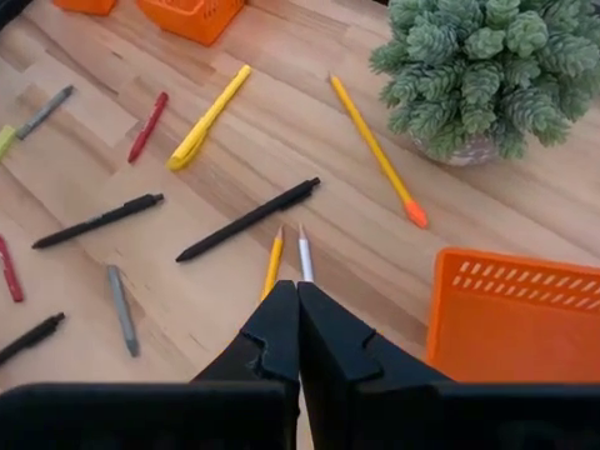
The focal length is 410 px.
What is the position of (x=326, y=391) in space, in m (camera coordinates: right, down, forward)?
(0.005, 0.031, 0.075)

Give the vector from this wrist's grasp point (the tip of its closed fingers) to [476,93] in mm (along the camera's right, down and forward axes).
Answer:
(102, -95, 135)

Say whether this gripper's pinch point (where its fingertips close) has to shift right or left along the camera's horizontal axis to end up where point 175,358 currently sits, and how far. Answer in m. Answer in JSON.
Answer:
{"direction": "left", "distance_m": 0.102}

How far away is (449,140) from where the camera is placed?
10.97 inches

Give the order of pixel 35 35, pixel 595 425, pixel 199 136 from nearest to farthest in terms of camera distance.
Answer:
pixel 595 425, pixel 199 136, pixel 35 35

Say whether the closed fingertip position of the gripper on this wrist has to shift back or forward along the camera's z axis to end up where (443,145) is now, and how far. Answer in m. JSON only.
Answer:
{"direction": "forward", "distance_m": 0.170}

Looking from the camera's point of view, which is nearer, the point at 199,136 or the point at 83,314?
the point at 83,314

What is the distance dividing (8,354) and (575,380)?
1.475 ft

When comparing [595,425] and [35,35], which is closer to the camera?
[595,425]

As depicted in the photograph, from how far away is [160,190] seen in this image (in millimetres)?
388

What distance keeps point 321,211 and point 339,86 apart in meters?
0.129

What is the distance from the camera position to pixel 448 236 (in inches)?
13.04

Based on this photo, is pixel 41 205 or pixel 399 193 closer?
pixel 399 193

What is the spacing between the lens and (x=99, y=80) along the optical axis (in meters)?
0.460

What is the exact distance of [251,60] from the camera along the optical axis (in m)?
0.431

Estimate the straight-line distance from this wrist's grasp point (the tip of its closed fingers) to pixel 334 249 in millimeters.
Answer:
232

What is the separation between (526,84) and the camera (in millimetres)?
248

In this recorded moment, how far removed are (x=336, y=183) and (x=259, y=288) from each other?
0.114 metres

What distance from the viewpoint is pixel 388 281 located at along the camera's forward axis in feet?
1.065

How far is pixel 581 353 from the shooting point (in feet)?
0.944

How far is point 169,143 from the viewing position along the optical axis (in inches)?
16.08

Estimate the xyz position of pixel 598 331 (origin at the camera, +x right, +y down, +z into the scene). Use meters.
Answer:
(0.199, 0.072, 0.291)

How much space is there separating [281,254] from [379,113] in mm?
160

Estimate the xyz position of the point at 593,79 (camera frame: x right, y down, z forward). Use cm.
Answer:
(16.7, -8.4, 24.9)

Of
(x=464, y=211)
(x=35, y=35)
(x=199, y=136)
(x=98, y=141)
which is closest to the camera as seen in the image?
(x=464, y=211)

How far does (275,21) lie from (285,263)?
0.278 meters

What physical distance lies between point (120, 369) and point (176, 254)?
0.108m
